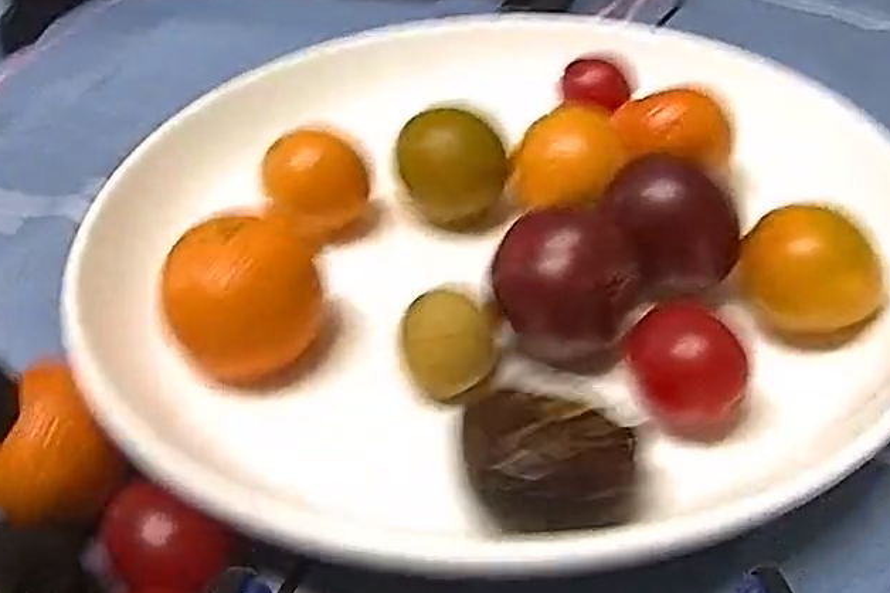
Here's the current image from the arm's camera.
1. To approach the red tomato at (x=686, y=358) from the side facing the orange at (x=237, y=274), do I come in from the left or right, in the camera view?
Left
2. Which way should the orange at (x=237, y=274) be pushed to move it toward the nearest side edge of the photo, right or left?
Left
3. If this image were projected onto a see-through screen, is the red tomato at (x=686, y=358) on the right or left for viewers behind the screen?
Left
